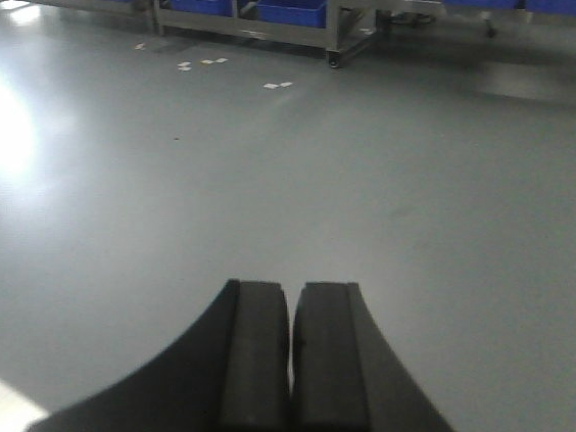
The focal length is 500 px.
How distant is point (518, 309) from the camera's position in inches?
50.95

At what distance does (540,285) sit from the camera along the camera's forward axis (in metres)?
1.364

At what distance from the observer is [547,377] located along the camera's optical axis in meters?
1.136

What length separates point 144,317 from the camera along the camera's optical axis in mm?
1294

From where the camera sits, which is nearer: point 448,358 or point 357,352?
point 357,352

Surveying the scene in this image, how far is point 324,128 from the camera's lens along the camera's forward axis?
213.9 centimetres

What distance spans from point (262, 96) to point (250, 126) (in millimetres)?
326

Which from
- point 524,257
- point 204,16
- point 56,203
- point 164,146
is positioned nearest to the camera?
point 524,257

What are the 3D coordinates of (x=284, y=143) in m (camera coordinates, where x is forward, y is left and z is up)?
(2.043, 0.016, 0.298)

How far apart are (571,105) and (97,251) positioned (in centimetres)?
206.5

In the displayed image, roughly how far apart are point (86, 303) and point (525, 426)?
1.073 metres

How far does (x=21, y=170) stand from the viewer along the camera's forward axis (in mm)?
1910

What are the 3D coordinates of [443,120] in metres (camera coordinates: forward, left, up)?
(2.177, -0.670, 0.416)

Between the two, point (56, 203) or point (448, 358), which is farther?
point (56, 203)

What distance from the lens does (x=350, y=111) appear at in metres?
2.267

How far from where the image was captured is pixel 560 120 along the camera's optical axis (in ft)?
7.047

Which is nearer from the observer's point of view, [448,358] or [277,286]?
[277,286]

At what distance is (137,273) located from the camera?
4.691 feet

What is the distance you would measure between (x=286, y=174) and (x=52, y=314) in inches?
35.67

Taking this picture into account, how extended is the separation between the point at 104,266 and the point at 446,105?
1639 millimetres

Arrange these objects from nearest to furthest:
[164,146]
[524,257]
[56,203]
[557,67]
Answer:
1. [524,257]
2. [56,203]
3. [164,146]
4. [557,67]

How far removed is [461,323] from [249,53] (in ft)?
7.177

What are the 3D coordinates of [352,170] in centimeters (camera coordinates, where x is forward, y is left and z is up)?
(185.9, -23.9, 17.1)
